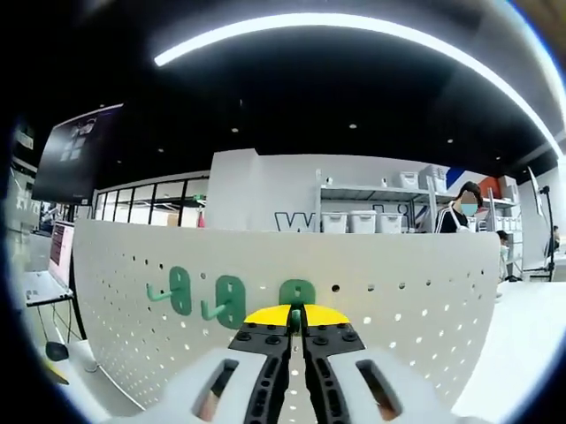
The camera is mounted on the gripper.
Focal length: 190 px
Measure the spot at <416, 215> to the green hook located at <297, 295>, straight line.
2985mm
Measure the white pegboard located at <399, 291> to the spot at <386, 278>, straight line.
16mm
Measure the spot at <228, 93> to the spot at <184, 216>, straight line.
2533mm
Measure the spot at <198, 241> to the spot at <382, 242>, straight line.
142mm
